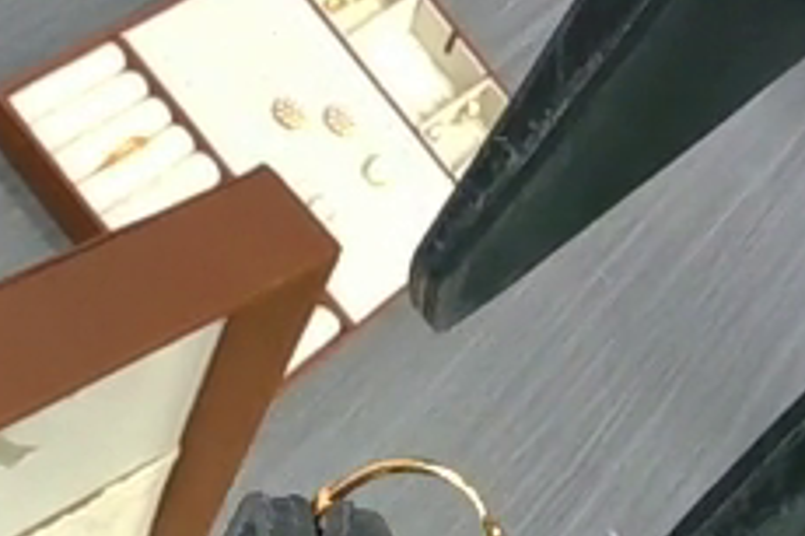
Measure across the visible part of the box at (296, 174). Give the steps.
Actual size ≈ 14.9 cm
Edges: (164, 5), (391, 295)
Size in the image = √((391 - 164)² + (295 - 5)²) = 368 px
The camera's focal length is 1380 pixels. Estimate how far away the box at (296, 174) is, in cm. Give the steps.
Distance = focal length · actual size / size in the image = 1380 · 14.9 / 368 = 55.9 cm
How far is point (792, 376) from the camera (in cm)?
68.6
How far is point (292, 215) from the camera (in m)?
0.309
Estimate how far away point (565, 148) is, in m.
0.156
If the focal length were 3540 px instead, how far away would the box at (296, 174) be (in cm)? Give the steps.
Distance = focal length · actual size / size in the image = 3540 · 14.9 / 368 = 143.3 cm
